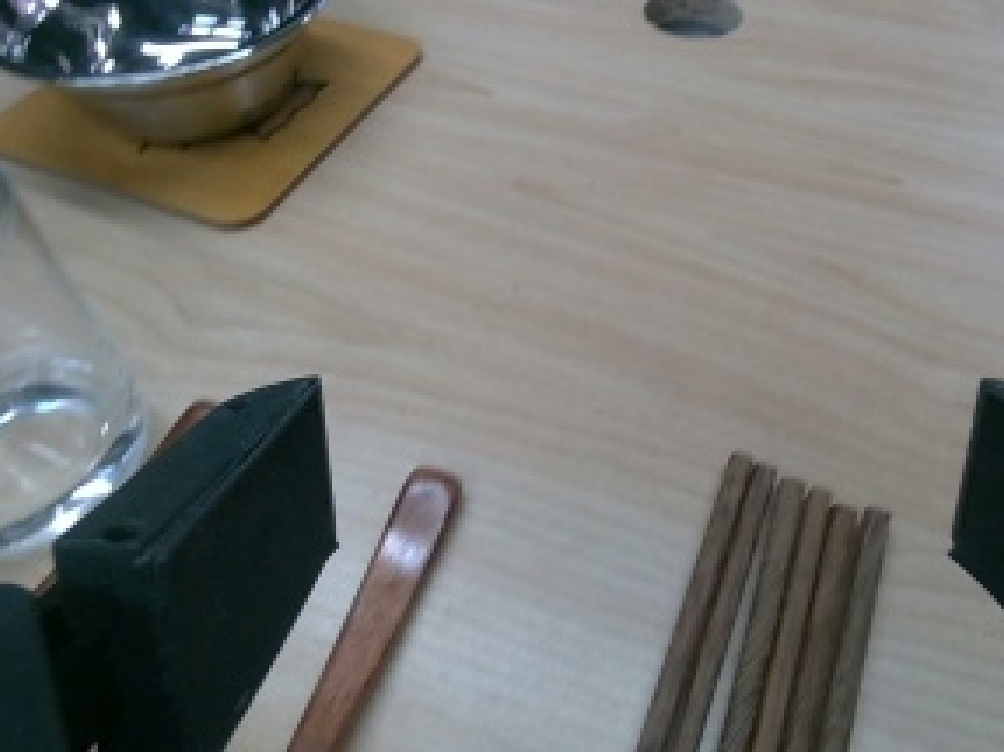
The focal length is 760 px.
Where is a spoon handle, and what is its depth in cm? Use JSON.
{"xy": [379, 617], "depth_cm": 19.2}
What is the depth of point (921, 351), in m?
0.249
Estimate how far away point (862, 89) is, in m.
0.341
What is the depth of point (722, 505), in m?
0.207
